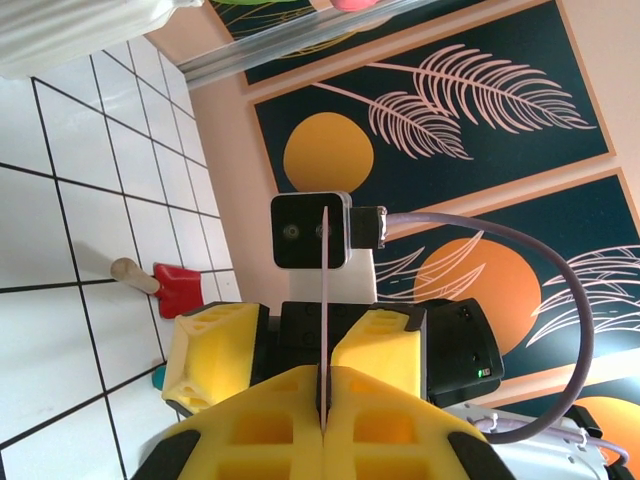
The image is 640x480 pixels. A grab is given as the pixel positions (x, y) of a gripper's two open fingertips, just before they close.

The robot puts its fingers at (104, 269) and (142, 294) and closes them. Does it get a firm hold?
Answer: No

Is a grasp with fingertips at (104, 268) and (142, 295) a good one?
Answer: No

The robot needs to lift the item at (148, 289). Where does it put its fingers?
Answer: [[121, 255], [127, 310]]

